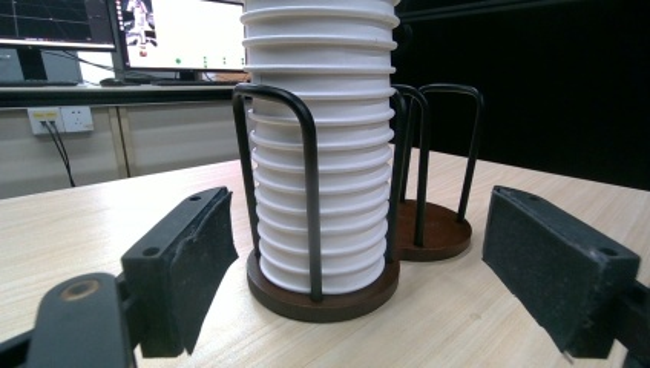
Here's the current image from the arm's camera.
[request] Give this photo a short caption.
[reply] Open gripper facing stacked white cups
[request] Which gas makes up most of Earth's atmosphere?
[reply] Nitrogen
[request] If I'm looking through this camera, how far away is the cup rims at (322,177)? Give it in cm.
[reply] Roughly 17.5 cm
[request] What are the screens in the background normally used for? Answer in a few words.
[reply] Showing a computer's display
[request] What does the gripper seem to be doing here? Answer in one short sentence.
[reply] It seems to be reaching toward a stack of white cups in a holder.
